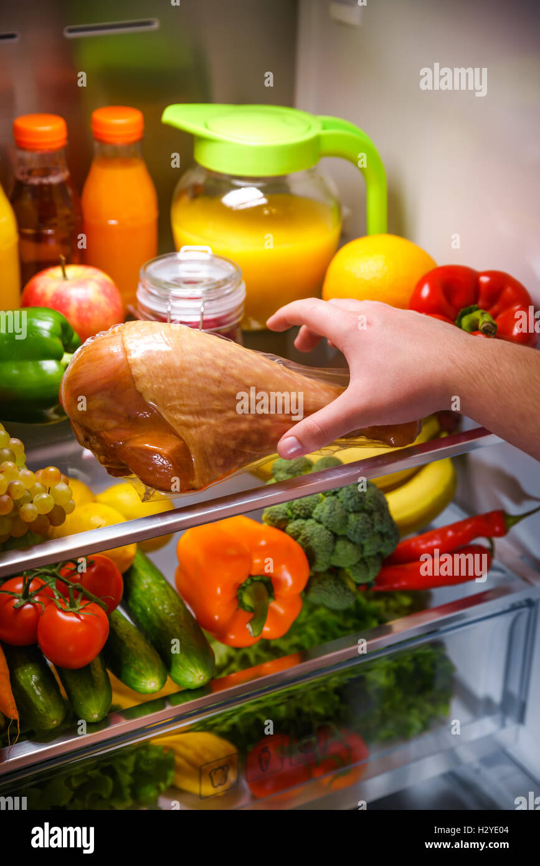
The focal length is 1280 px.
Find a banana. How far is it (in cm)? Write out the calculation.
Location: (367, 453)
Endpoints: (253, 474), (438, 434)
Size in pixels = sqrt((438 - 253)**2 + (474 - 434)**2) = 189 px
Actual size ~ 15.4 cm
Distance = focal length * actual size / size in pixels = 1280 * 15.4 / 189 = 104.3 cm
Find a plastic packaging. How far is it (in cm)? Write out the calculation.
Location: (192, 404)
Endpoints: (62, 397), (418, 425)
Size in pixels = sqrt((418 - 62)**2 + (425 - 397)**2) = 357 px
Actual size ~ 26.1 cm
Distance = focal length * actual size / size in pixels = 1280 * 26.1 / 357 = 93.6 cm
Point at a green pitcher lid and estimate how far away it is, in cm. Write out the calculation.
Location: (280, 144)
Endpoints: (162, 113), (384, 174)
Size in pixels = sqrt((384 - 162)**2 + (174 - 113)**2) = 230 px
Actual size ~ 20.9 cm
Distance = focal length * actual size / size in pixels = 1280 * 20.9 / 230 = 116.3 cm
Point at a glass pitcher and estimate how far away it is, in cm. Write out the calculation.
Location: (269, 195)
Endpoints: (224, 106), (317, 293)
Size in pixels = sqrt((317 - 224)**2 + (293 - 106)**2) = 209 px
Actual size ~ 19.1 cm
Distance = focal length * actual size / size in pixels = 1280 * 19.1 / 209 = 117.0 cm
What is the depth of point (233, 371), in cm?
94.9
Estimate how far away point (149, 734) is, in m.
1.035
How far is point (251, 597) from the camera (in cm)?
106.9
